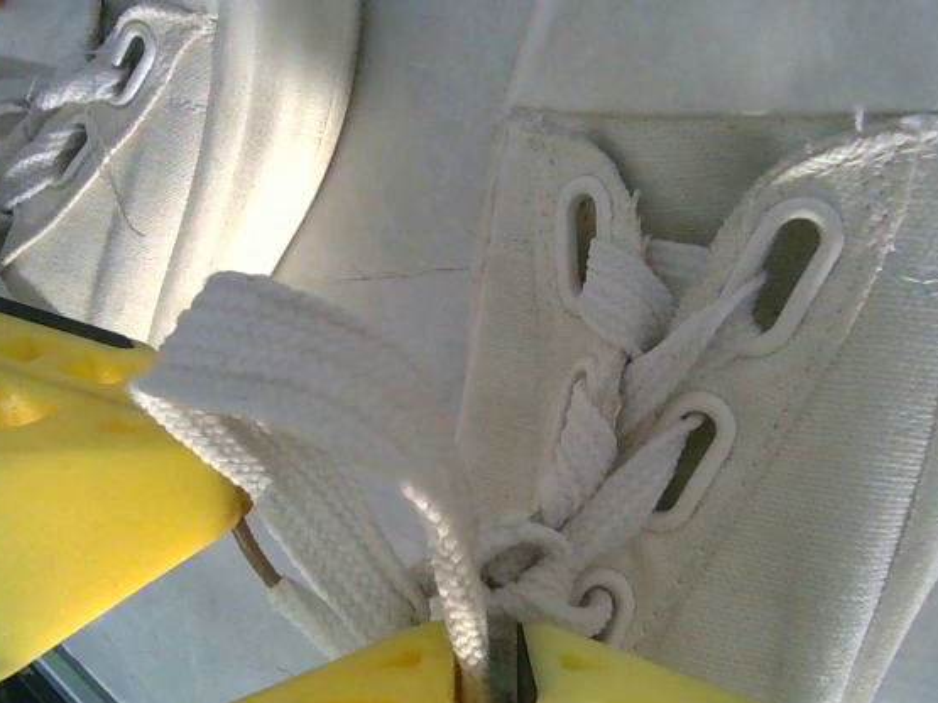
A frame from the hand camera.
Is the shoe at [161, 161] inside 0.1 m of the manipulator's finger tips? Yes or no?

No

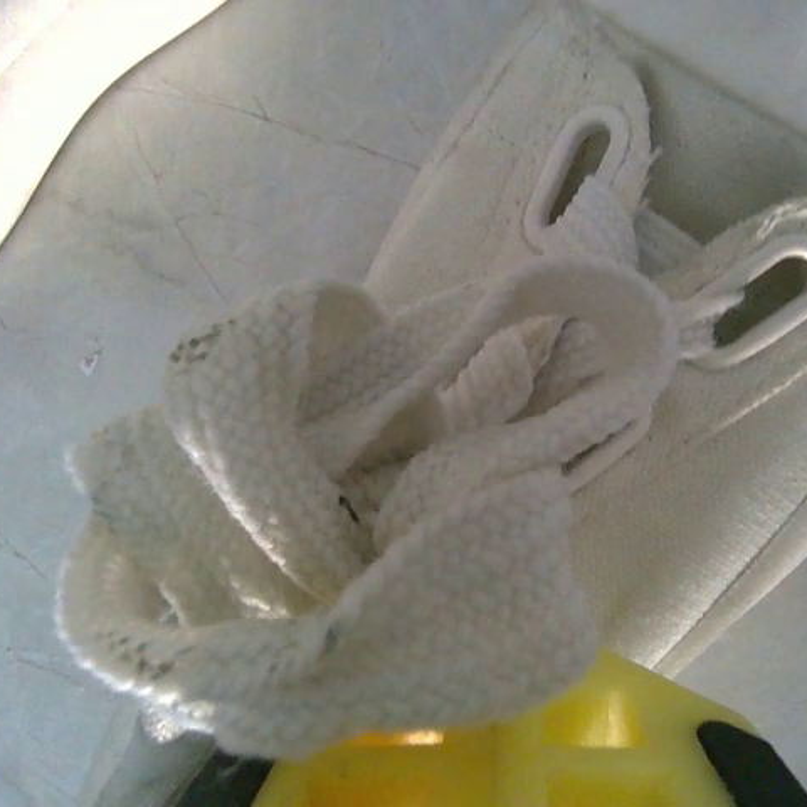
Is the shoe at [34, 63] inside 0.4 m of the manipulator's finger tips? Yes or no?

Yes

